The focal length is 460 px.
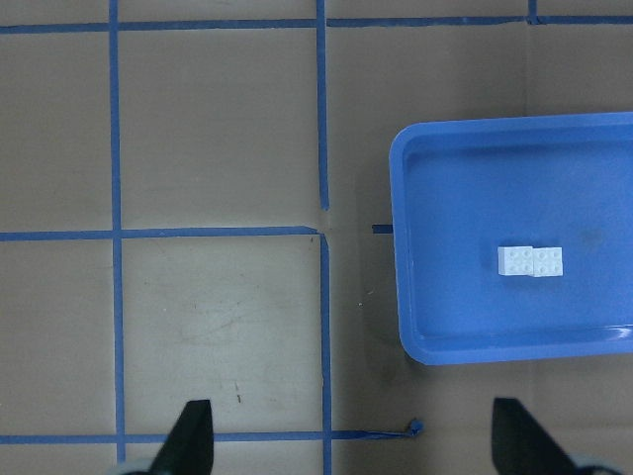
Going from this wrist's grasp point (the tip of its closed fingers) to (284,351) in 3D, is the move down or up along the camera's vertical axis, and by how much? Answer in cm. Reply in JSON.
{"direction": "down", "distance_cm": 7.3}

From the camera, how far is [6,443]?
53.2 cm

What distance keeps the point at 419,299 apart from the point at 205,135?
12.36 inches

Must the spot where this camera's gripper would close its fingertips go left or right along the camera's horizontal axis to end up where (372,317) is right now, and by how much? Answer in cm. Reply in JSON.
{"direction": "right", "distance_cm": 5.0}

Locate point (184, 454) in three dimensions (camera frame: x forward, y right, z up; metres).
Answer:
(0.115, -0.034, -0.054)

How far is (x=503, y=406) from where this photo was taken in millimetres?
138

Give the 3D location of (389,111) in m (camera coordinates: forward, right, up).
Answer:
(0.534, 0.082, 0.149)

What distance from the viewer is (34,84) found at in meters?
0.532

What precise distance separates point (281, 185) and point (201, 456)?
0.422m

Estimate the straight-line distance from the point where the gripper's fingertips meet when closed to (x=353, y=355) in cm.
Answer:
38.2

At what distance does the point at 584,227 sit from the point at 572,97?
0.499 feet

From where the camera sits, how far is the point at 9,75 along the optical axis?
1.743 ft

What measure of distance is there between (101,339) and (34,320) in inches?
3.22

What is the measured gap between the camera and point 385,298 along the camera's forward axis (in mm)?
534

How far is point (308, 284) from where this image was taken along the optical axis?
1.750ft

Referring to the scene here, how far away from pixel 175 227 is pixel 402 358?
30.4cm

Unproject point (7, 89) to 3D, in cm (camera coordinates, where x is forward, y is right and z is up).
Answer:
(53.1, -36.3, 17.4)

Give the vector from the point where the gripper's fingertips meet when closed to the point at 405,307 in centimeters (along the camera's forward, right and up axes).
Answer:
(33.9, 8.1, -1.7)

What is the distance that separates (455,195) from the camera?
533mm

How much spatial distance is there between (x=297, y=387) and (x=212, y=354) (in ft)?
0.347

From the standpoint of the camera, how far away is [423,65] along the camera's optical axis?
0.534m

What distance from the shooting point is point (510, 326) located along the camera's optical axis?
1.749 feet
